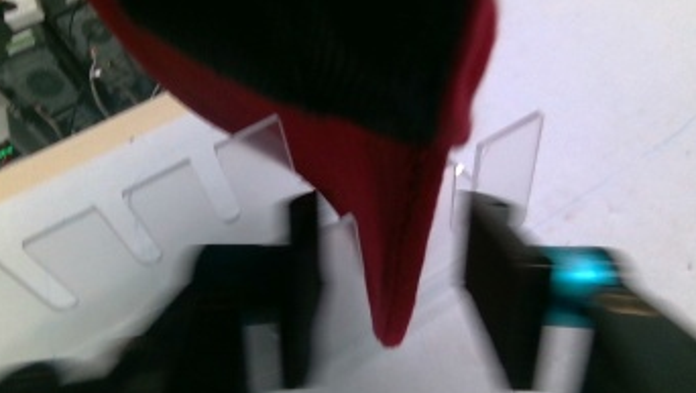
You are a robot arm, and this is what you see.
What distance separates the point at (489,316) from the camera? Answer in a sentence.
Seen from the camera, the point at (489,316) lies at a depth of 86 mm.
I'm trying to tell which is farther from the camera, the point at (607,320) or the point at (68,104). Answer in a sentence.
Between the point at (607,320) and the point at (68,104), the more distant from the lens is the point at (68,104).
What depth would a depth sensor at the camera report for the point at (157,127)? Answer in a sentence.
From the look of it, the point at (157,127) is 341 mm from the camera.
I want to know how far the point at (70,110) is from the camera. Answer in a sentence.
The range from the camera to the point at (70,110) is 1310 mm.
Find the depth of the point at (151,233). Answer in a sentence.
The depth of the point at (151,233) is 185 mm.
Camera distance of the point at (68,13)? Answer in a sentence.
From the look of it, the point at (68,13) is 1334 mm from the camera.
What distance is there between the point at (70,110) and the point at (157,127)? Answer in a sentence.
The actual distance between the point at (70,110) and the point at (157,127) is close to 1196 mm.
